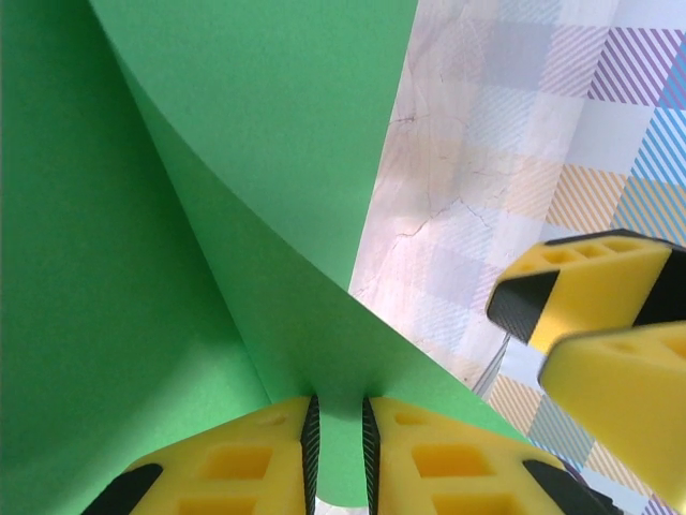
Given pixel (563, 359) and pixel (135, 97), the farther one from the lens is pixel (563, 359).
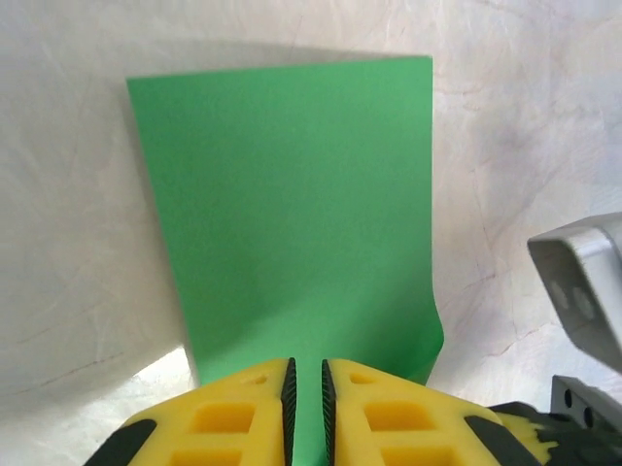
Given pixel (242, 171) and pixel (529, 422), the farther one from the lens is pixel (529, 422).
